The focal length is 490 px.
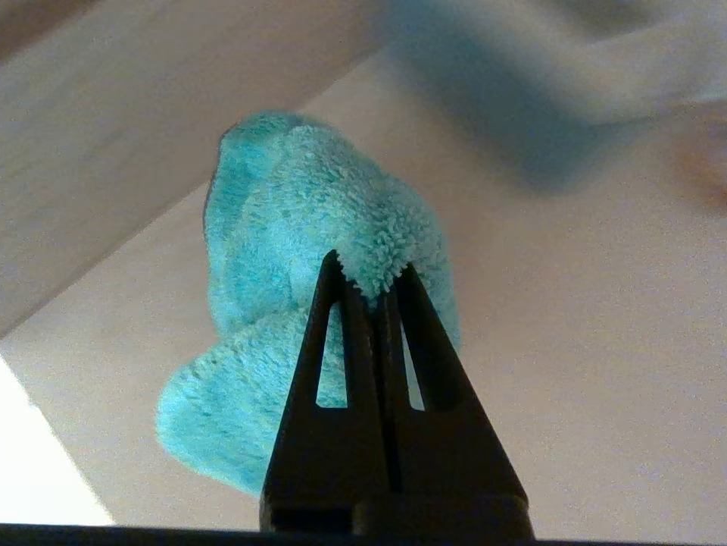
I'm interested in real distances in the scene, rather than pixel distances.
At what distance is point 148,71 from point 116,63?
18 millimetres

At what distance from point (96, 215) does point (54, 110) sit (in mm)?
77

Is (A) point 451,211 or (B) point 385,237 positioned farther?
(A) point 451,211

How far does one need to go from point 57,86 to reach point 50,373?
17.0cm

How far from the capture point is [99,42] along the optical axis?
17.9 centimetres

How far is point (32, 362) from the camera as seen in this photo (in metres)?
0.27

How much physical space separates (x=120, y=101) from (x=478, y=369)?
24.4 centimetres

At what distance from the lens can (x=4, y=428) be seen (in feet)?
0.87

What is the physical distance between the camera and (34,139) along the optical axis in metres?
0.19

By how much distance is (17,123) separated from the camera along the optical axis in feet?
0.58

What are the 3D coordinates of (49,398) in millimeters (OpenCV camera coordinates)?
(-181, 73, 267)

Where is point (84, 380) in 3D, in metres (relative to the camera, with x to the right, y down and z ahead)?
(-0.161, 0.062, 0.270)

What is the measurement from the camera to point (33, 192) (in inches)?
8.19

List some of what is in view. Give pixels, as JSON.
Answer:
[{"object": "cloth", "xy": [297, 250]}]

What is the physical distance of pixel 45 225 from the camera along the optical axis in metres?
0.23

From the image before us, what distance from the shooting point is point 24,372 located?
0.875 feet
